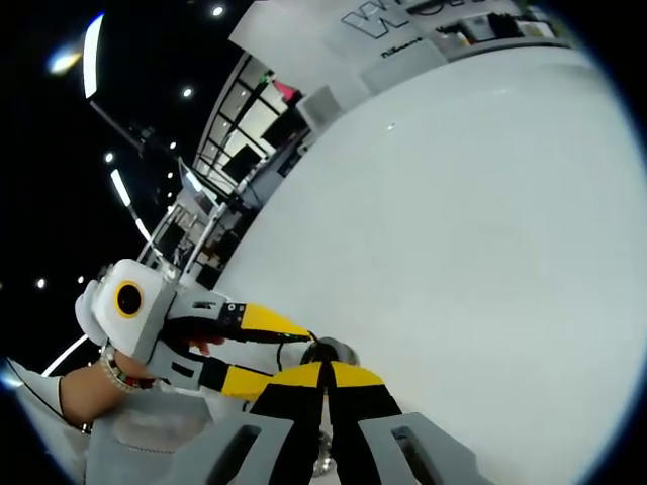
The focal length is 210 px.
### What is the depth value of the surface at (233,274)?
47.8 centimetres

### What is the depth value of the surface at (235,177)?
239.7 centimetres

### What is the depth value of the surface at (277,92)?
248.7 centimetres

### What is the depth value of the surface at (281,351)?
19.6 centimetres

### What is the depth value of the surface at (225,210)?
64.5 centimetres

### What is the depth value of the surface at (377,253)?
18.8 centimetres

